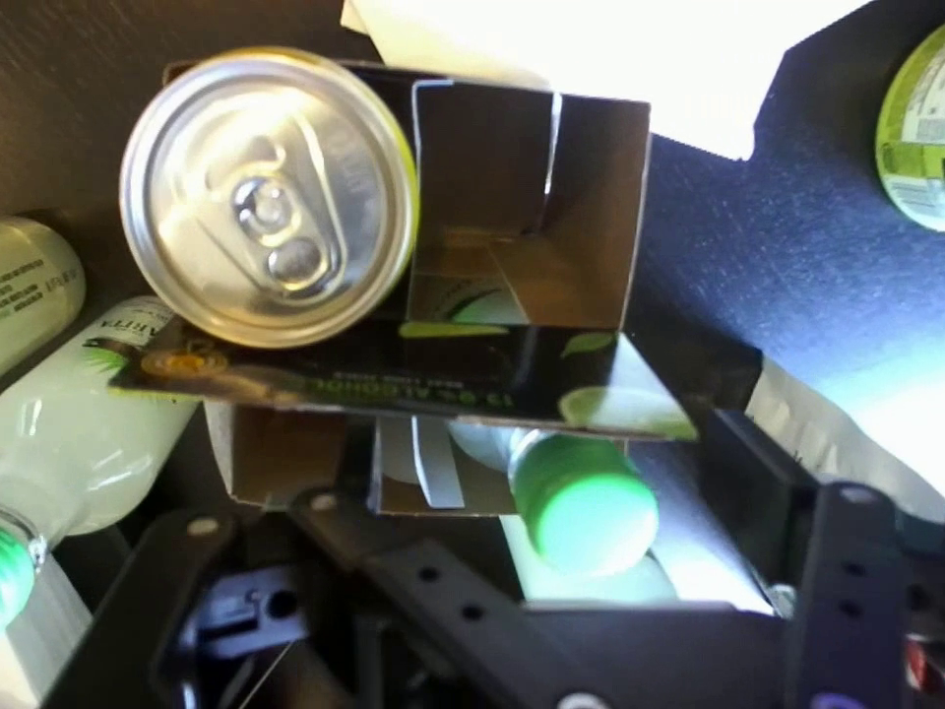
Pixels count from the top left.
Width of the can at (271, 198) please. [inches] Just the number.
2.2
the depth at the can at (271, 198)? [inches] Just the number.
5.5
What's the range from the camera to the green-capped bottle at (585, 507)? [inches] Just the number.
5.5
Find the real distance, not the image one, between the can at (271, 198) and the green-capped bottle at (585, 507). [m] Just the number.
0.085
